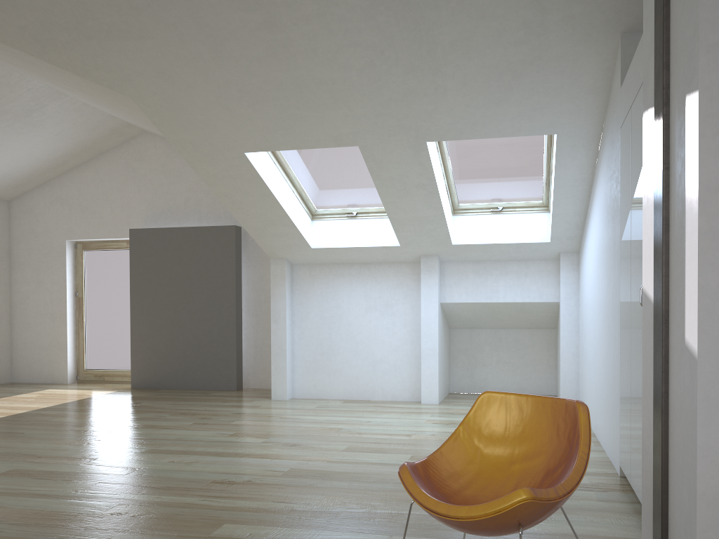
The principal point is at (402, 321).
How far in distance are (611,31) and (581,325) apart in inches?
129

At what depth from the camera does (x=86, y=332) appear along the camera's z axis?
9.50m

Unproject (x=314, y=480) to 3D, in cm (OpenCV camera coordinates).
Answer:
(-56, 102, 398)

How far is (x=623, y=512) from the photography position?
332 cm

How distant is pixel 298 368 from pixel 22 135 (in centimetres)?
462

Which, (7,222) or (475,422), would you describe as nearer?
(475,422)

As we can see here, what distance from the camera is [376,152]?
5376mm

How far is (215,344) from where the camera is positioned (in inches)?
334

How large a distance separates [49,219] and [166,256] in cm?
225

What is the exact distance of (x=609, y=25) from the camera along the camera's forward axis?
3931 millimetres

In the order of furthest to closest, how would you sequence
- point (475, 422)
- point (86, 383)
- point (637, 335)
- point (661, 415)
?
point (86, 383)
point (637, 335)
point (475, 422)
point (661, 415)

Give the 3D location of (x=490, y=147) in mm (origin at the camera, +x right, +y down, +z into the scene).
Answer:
(820, -1627, 5819)

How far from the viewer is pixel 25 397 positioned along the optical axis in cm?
787

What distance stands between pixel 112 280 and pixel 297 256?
3665mm

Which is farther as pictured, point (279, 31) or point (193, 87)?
point (193, 87)

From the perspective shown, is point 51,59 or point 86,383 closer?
point 51,59

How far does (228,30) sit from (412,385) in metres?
4.40

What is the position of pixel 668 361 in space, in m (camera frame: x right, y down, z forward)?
(0.81, 0.12, 1.89)

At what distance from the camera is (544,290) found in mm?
7076

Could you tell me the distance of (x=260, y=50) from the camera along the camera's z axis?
14.3 ft

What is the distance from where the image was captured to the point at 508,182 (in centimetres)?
635

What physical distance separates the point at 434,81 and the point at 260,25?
126cm

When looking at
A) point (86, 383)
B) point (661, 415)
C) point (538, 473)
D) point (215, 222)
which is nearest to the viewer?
point (661, 415)
